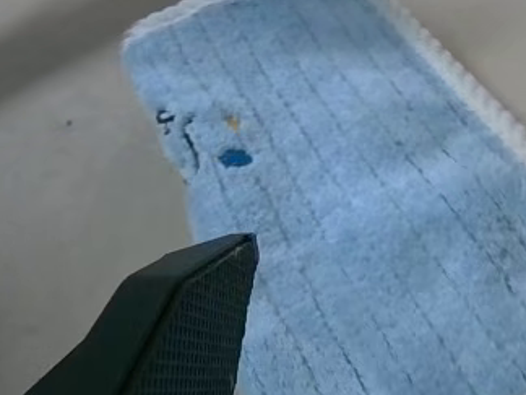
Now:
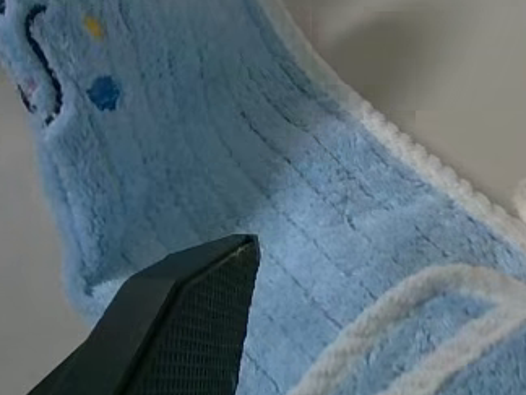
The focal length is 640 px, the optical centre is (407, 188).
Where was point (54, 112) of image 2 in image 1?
moved
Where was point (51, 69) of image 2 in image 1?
moved
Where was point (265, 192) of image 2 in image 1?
[416, 230]
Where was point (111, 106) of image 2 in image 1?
moved
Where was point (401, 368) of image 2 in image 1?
out of view
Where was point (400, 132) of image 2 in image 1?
out of view
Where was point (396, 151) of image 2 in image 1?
out of view
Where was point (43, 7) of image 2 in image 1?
moved
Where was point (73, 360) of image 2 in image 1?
on the gripper
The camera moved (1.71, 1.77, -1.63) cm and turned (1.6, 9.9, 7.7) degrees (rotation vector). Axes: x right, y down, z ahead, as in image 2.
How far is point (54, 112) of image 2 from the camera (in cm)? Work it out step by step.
In image 1: it moved, so can't triangulate
Estimated depth ≈ 16.1 cm
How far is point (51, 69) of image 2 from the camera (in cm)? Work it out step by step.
In image 1: it moved, so can't triangulate
Estimated depth ≈ 16.0 cm
